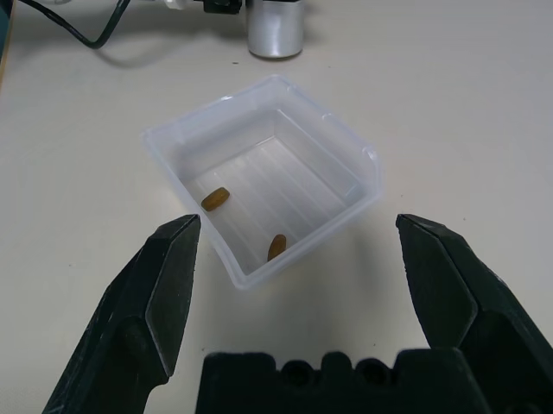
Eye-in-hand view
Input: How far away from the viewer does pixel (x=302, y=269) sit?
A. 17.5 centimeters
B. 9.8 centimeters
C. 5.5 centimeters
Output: A
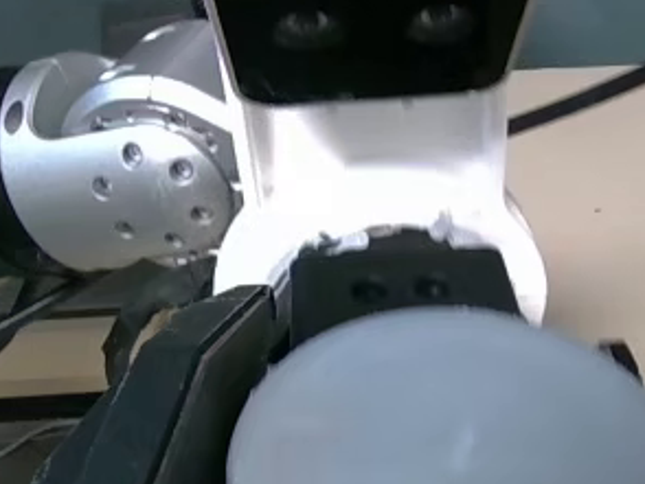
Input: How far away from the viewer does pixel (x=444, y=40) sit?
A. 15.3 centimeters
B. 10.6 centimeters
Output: A
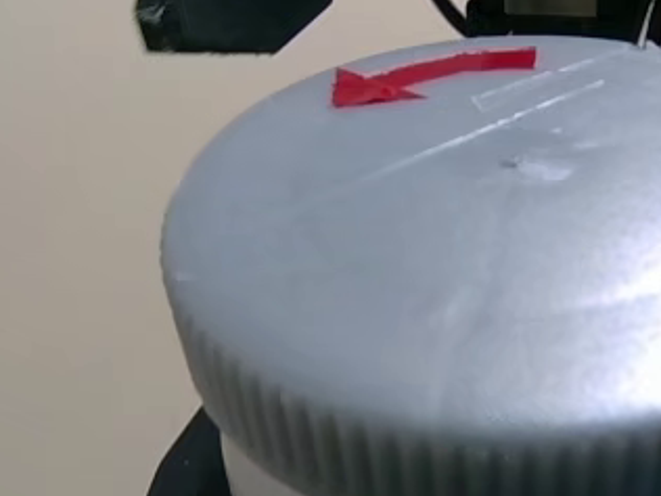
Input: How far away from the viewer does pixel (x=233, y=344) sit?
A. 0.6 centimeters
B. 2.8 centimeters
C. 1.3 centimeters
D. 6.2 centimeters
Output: D
